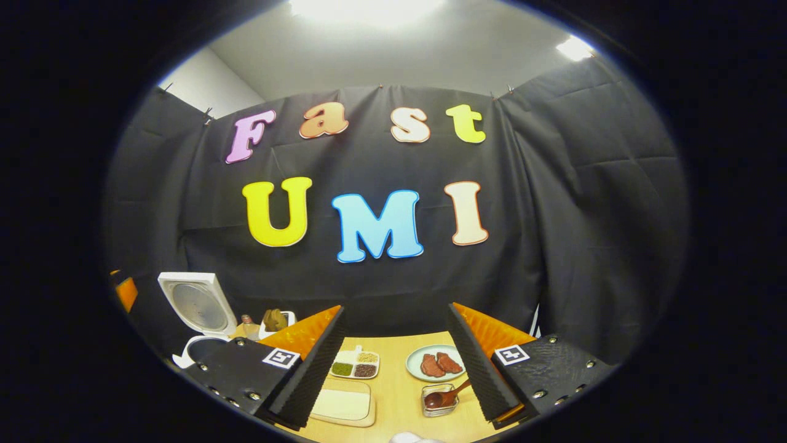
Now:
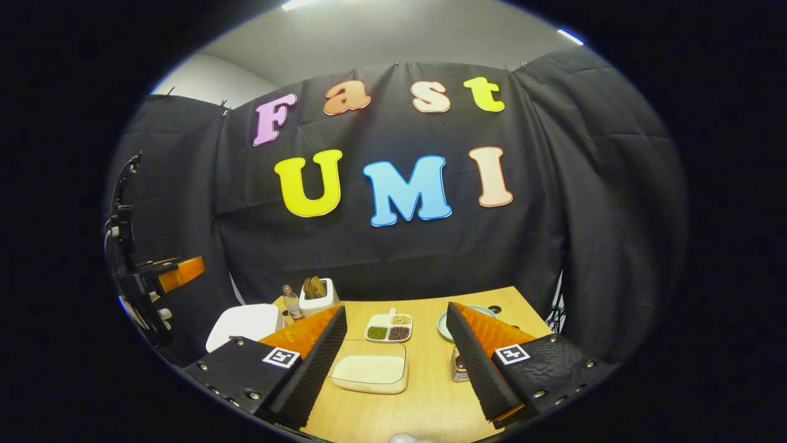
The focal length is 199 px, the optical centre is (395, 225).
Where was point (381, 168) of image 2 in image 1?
[351, 201]
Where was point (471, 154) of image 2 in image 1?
[446, 189]
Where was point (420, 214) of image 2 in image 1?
[390, 252]
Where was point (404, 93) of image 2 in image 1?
[383, 120]
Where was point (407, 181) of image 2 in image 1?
[377, 216]
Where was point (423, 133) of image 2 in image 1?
[398, 164]
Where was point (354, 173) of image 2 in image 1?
[323, 204]
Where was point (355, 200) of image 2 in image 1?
[322, 233]
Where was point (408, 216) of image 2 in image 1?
[377, 254]
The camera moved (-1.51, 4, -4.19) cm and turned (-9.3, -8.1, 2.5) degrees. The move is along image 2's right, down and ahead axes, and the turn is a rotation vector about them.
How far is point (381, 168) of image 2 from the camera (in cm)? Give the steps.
Match in image 1: (351, 201)
Lens distortion: too large to triangulate
Depth ≈ 82.1 cm
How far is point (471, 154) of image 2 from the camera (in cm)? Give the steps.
Match in image 1: (446, 189)
Lens distortion: too large to triangulate
Depth ≈ 80.1 cm
